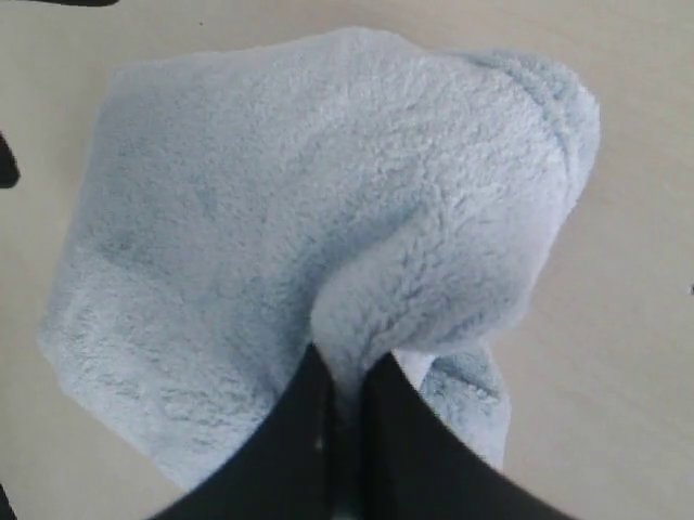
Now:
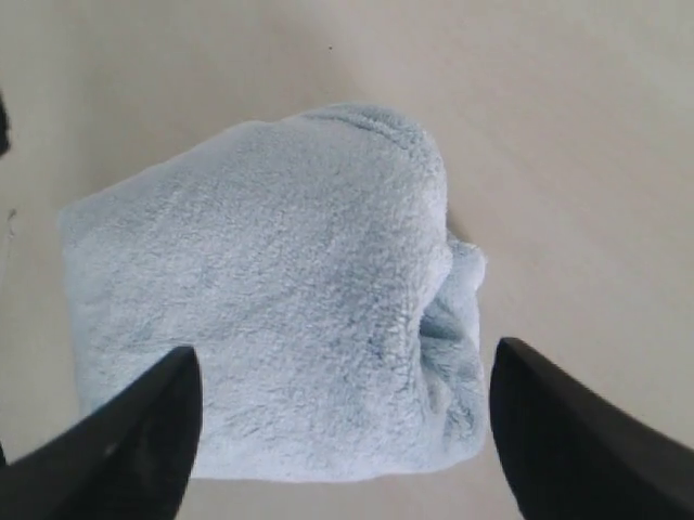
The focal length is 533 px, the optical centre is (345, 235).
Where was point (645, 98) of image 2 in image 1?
out of view
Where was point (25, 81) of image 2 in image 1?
out of view
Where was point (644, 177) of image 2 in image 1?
[537, 51]
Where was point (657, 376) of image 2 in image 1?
[599, 279]
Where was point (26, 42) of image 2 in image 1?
out of view
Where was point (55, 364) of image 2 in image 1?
[41, 418]
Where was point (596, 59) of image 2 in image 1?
out of view
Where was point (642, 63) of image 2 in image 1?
out of view
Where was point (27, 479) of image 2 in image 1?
on the gripper
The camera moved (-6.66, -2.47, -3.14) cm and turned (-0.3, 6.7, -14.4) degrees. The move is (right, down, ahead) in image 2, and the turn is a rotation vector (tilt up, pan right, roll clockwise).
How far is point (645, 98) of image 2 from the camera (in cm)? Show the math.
In image 1: out of view, so can't triangulate
Estimated depth ≈ 23.3 cm
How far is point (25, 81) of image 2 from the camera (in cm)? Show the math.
In image 1: out of view, so can't triangulate
Estimated depth ≈ 42.8 cm
